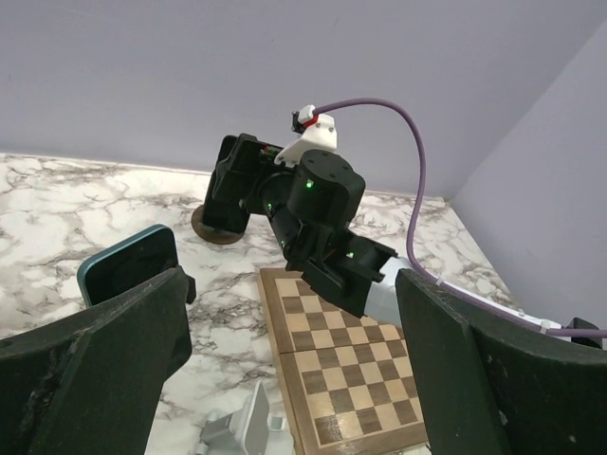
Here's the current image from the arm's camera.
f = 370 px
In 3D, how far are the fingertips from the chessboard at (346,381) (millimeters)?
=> That's about 408 millimeters.
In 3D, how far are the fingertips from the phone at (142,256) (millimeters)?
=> That's about 148 millimeters.
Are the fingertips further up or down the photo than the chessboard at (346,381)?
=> In the photo, the fingertips appear further up.
